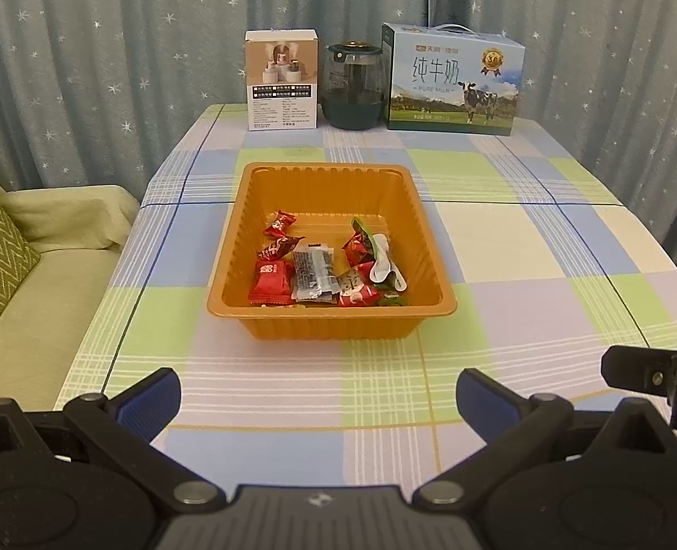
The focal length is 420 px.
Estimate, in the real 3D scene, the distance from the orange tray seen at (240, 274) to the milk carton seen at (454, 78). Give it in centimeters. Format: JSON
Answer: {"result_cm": 59.8}
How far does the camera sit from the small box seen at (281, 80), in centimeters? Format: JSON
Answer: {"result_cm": 71.7}
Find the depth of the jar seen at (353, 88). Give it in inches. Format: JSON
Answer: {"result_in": 29.1}
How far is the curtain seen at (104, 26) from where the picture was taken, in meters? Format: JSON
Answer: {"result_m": 0.760}
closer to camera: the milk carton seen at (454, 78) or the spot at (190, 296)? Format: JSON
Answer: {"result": "spot at (190, 296)"}
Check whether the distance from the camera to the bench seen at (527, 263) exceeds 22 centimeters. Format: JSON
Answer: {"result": true}
